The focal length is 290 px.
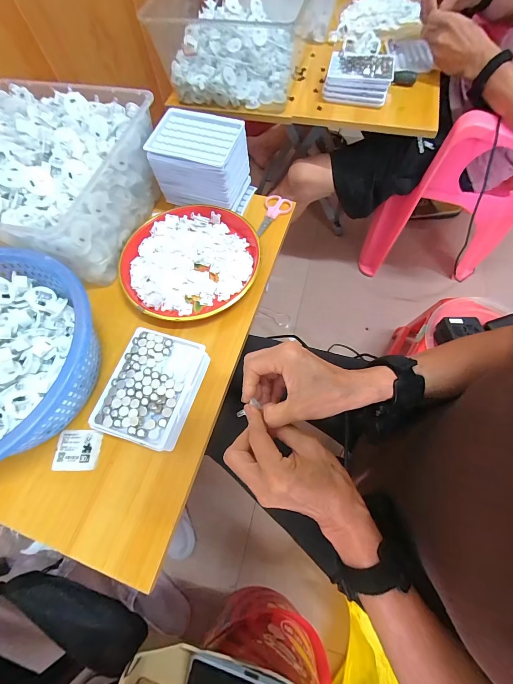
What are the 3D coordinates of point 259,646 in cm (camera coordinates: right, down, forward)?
(0.5, 49.0, 47.2)

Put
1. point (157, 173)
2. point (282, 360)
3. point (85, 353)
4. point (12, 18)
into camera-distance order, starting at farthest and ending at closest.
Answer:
point (12, 18) → point (157, 173) → point (85, 353) → point (282, 360)

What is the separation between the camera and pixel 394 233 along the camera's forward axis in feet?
2.94

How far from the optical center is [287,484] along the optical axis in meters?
0.23

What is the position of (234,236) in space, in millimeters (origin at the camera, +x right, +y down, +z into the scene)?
(-37, -178, 495)

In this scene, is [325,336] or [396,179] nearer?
[396,179]

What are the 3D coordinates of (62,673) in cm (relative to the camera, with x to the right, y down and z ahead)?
(-31.6, 53.9, 47.6)

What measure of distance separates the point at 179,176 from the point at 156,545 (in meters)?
0.51

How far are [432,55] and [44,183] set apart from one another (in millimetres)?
805

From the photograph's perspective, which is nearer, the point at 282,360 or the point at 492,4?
the point at 282,360

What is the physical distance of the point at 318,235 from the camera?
1101 millimetres

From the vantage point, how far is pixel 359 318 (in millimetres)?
976

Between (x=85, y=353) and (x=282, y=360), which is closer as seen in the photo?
(x=282, y=360)

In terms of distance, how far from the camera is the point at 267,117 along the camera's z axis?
0.64 metres

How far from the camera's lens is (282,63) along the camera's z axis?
638 mm

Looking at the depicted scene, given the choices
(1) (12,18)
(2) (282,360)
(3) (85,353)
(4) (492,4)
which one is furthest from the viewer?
(4) (492,4)

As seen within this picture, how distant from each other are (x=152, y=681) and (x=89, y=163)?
70.2 cm

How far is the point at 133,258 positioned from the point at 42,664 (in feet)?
3.12

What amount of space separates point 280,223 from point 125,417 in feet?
1.31

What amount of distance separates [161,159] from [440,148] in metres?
0.60

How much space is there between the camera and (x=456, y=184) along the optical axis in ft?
2.39

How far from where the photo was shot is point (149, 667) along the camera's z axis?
1.335 feet

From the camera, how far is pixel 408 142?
630 mm
